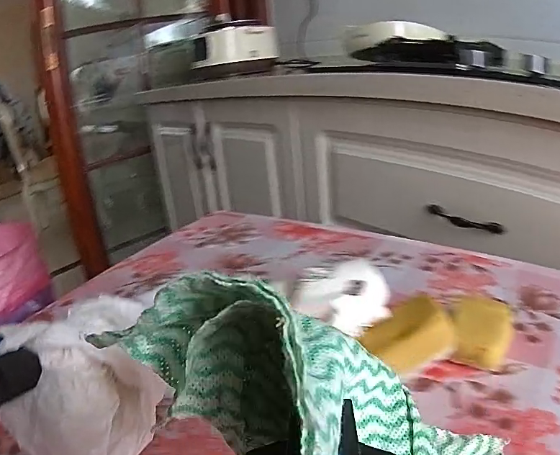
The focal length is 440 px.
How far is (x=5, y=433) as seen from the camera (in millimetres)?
290

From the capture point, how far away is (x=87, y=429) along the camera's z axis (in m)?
0.148

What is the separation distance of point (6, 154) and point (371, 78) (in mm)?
2556

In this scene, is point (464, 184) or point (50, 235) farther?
point (50, 235)

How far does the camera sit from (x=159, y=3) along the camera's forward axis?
1509 mm

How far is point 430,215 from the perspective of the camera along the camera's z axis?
2.172 feet

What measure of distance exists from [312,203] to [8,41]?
5618 mm

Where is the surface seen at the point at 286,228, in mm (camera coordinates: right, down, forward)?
(9, 1, 614)

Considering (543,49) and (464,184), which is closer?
(464,184)

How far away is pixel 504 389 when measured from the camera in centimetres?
28.0

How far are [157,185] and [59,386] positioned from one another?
1.606 metres

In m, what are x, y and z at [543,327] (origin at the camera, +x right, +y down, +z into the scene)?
(0.237, 0.083, 0.341)

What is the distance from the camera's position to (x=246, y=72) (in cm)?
139.2

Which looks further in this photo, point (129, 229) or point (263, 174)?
point (129, 229)

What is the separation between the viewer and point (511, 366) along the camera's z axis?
0.301m

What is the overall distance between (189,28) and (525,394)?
1718 mm

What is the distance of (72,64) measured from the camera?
1.361 meters
